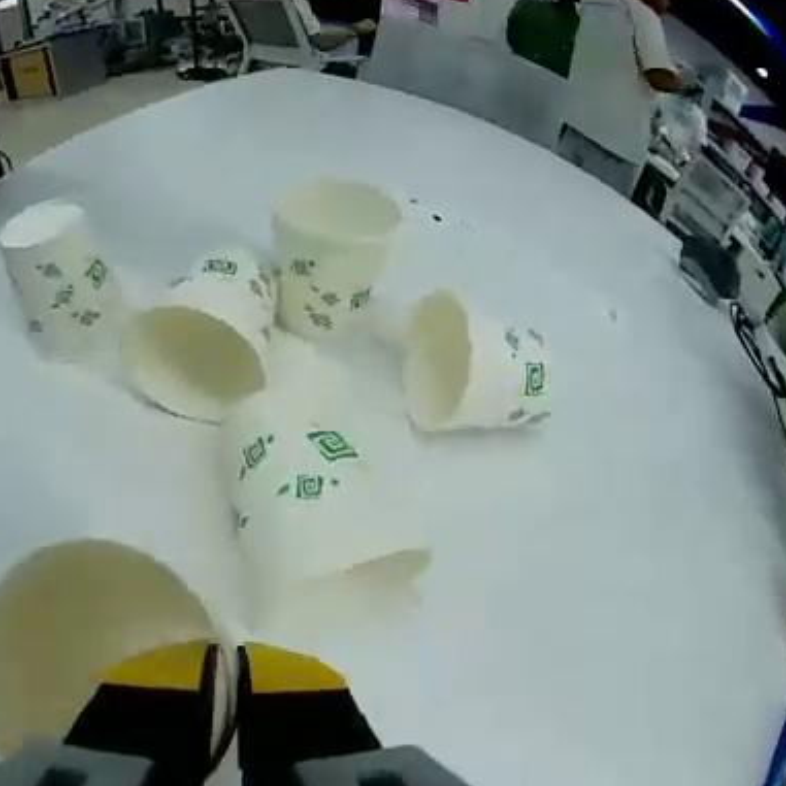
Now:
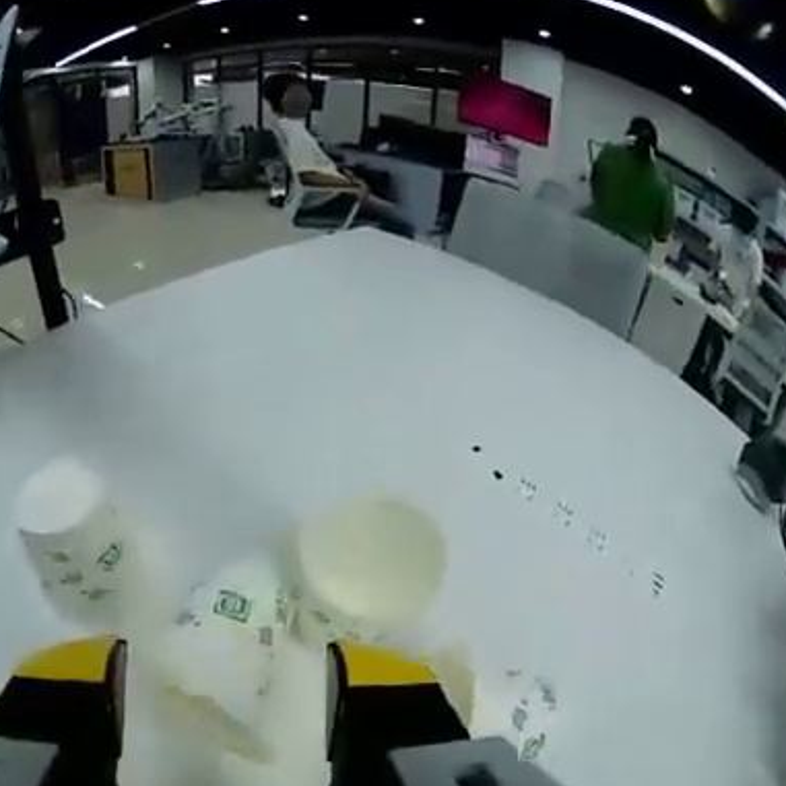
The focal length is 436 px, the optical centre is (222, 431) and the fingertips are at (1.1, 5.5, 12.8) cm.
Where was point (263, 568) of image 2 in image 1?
[240, 250]
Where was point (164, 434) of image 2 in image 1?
[119, 215]
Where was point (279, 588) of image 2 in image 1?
[258, 260]
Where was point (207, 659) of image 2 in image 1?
[209, 299]
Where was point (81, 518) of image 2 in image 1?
[65, 227]
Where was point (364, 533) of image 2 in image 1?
[325, 204]
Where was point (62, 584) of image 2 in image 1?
[54, 310]
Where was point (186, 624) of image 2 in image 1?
[180, 283]
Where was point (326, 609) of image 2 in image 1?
[309, 249]
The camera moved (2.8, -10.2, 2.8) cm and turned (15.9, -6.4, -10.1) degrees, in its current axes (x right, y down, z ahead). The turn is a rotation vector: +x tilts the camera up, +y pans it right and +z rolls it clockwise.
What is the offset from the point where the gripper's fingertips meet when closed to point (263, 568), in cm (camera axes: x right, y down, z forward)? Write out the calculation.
Same point in image 1: (240, 250)
Lens distortion: too large to triangulate
Estimated depth: about 21.8 cm
Right of the camera: about 2.1 cm
Down from the camera: about 7.1 cm
From the fingertips = (right, down, depth) - fingertips = (2.1, 7.1, 21.8) - (1.1, 5.5, 12.8) = (1.0, 1.6, 9.0) cm
Between the fingers? no
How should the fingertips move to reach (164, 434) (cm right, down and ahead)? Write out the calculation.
Same point in image 1: (119, 215)
Lens distortion: too large to triangulate
Estimated depth: about 37.6 cm
Right of the camera = (x - centre x) * depth / focal length = (164 - 222) * 37.6 / 436 = -5.0 cm
Down from the camera = (y - centre y) * depth / focal length = (434 - 431) * 37.6 / 436 = 0.3 cm
From the fingertips = (right, down, depth) - fingertips = (-5.0, 0.3, 37.6) - (1.1, 5.5, 12.8) = (-6.1, -5.2, 24.8) cm
Between the fingers? no
